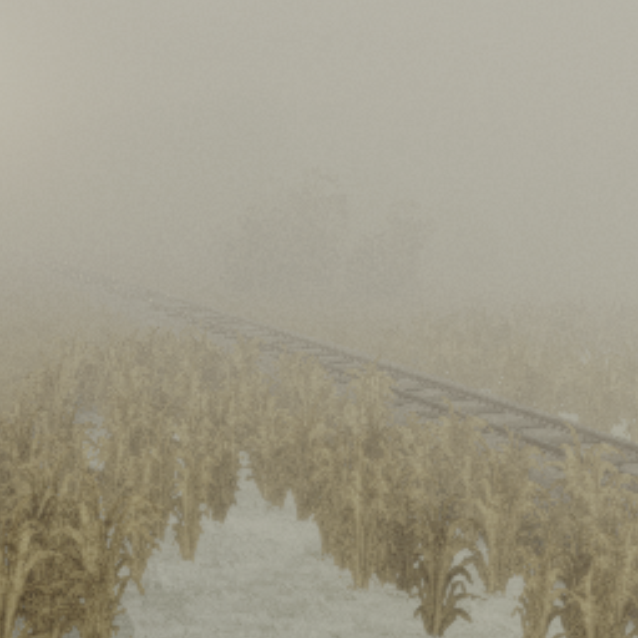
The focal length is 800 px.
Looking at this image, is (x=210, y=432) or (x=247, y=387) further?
(x=247, y=387)

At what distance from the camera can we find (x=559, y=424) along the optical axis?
687 inches

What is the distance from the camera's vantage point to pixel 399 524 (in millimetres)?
11173

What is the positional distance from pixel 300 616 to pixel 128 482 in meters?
2.98

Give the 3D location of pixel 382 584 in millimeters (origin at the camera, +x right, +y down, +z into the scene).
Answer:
(754, 3467, 11404)

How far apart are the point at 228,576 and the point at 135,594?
4.49 feet

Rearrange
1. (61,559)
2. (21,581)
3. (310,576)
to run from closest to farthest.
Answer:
(21,581) < (61,559) < (310,576)

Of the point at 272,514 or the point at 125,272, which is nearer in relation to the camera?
the point at 272,514

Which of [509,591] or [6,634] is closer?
[6,634]

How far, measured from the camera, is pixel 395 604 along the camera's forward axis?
37.0 feet

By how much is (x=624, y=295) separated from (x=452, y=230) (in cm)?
2437

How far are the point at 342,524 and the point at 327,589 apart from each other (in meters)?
0.88

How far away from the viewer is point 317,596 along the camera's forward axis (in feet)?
36.8

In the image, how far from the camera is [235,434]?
14.8m

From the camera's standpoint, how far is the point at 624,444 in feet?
52.9

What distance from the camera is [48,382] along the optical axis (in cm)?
1614

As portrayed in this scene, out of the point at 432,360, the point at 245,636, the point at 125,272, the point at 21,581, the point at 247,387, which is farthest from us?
the point at 125,272

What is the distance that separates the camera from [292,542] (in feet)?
42.3
